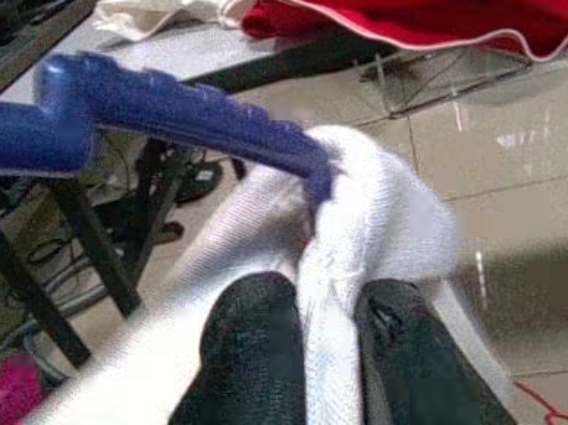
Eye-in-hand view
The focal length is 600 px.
Query: Would you say the surface at <94, 399> lies more than 250 millimeters from where the camera is? (yes/no)
Result: no
Query: The surface at <103, 232> or the surface at <259, 183>: which one is nearer the camera?
Result: the surface at <259, 183>
Query: In terms of distance to the camera, which is greater: the surface at <141, 349> or the surface at <87, 246>?
Result: the surface at <87, 246>
Query: For this image, is the surface at <128, 260> less than 1500 millimeters away from the camera? (yes/no)
Result: yes
Query: Looking at this photo, what's the depth of the surface at <59, 330>? No need to be exact.
Result: 649 millimeters
Query: What is the Euclidean distance between the surface at <103, 232> and the surface at <259, 183>? No need to be exact.
Result: 608 millimeters
